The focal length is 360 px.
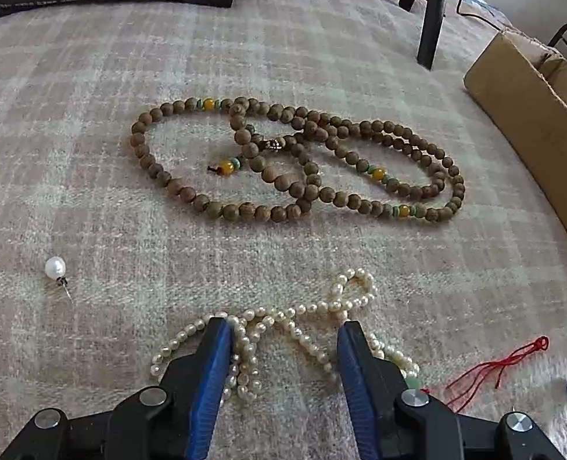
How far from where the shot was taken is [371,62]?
9.23 inches

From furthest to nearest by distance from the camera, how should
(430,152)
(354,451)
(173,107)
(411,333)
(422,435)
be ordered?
1. (430,152)
2. (173,107)
3. (411,333)
4. (354,451)
5. (422,435)

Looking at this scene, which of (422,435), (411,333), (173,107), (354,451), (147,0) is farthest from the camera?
(147,0)

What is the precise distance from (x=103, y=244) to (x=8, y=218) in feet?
0.155

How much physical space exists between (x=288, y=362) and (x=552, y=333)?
0.157 meters

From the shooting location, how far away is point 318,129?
168mm

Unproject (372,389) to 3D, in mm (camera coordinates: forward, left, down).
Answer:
(83, -23, 40)

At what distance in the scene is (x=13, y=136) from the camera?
134 mm

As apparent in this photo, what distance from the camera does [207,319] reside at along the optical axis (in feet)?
0.395

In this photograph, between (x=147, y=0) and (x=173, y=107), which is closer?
(x=173, y=107)

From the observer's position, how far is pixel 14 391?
0.288ft

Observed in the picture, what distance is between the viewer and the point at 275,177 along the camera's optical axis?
0.495ft

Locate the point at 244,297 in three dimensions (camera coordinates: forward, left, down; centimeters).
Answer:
(12.8, 1.4, 2.4)

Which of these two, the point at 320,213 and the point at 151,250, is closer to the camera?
the point at 151,250

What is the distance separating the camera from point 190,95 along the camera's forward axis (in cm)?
17.3

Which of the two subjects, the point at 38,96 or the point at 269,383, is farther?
the point at 38,96

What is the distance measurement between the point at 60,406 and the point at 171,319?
5.2 cm

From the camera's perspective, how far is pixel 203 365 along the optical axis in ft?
0.294

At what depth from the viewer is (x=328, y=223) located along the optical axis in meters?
0.153

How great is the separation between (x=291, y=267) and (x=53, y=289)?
0.092 m

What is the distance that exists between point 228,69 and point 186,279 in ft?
0.419

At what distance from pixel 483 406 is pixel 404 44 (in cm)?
28.2

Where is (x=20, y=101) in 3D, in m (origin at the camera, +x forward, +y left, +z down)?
(0.145, 0.141, -0.070)
